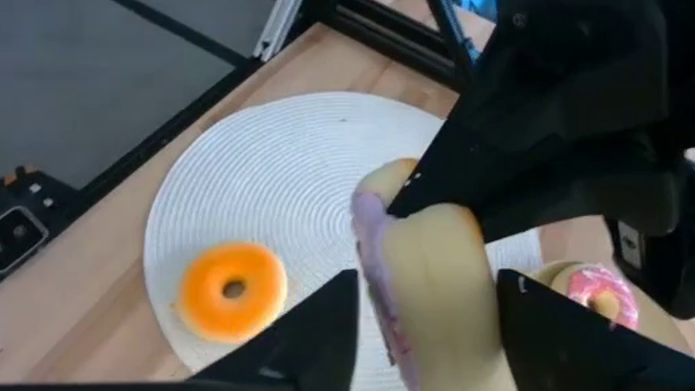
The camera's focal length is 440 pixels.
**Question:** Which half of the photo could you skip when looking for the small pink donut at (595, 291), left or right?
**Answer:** left

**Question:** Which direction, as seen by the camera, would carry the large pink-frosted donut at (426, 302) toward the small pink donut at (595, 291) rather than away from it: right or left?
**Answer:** right

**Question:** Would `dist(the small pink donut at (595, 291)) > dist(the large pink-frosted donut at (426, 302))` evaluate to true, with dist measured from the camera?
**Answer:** yes

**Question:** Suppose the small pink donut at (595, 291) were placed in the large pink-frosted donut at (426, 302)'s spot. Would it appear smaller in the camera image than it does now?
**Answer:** no

